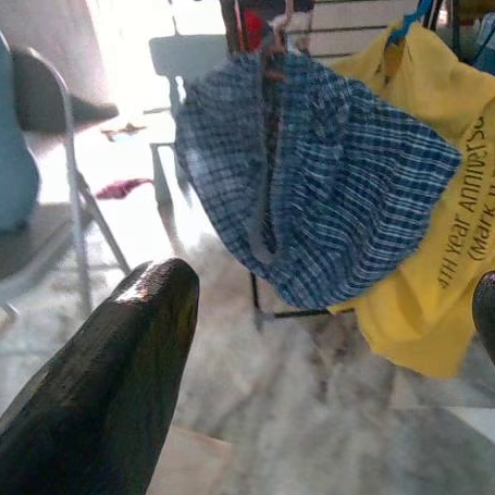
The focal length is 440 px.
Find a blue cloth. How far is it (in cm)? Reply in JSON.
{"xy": [336, 205], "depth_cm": 58.0}
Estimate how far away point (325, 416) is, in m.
0.928
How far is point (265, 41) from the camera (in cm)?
51.0
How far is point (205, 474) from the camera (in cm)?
83.8
